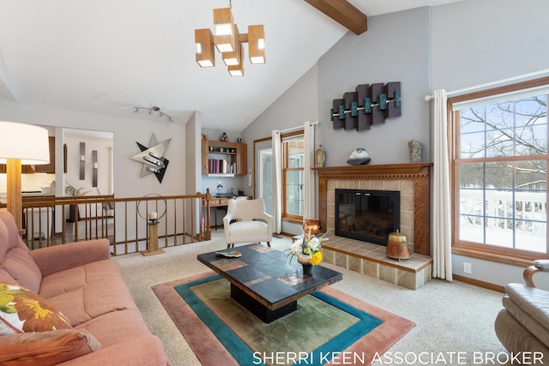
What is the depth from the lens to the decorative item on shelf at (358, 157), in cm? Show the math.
Opposite edges: (347, 159), (371, 159)
Actual size across the view ≈ 35.8 cm
Size in the image = 371 − 347 = 24 px
Focal length ≈ 250 px
Distance = focal length × actual size ÷ size in the image = 250 × 35.8 ÷ 24 = 372.9 cm
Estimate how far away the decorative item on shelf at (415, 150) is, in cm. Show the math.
Opposite edges: (414, 139), (416, 162)
Actual size across the view ≈ 29.6 cm
Size in the image = √((416 − 414)² + (162 − 139)²) = 23 px
Distance = focal length × actual size ÷ size in the image = 250 × 29.6 ÷ 23 = 321.7 cm
